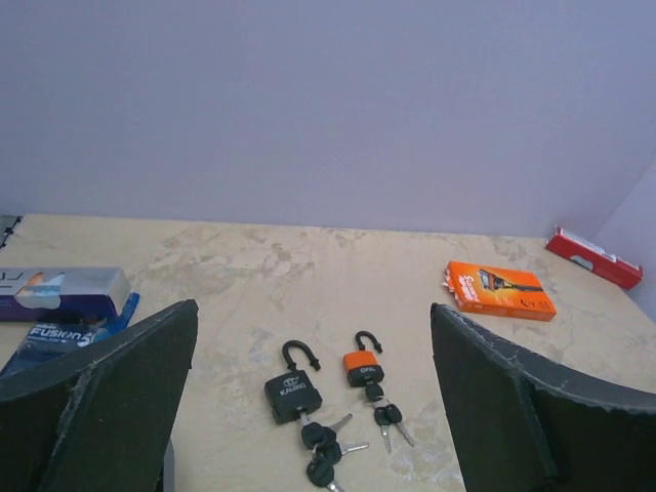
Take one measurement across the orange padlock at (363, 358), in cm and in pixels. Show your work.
True size ≈ 4.2 cm
Opposite edges: (343, 360), (375, 358)
Size in the image = √((375 - 343)² + (360 - 358)²) = 32 px
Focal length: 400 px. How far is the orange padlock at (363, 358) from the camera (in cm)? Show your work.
Depth = focal length · true size / size in the image = 400 · 4.2 / 32 = 52.5 cm
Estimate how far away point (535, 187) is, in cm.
81.0
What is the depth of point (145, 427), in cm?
10.6
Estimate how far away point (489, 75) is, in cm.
62.8
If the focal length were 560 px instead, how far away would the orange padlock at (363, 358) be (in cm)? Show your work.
Depth = focal length · true size / size in the image = 560 · 4.2 / 32 = 73.5 cm
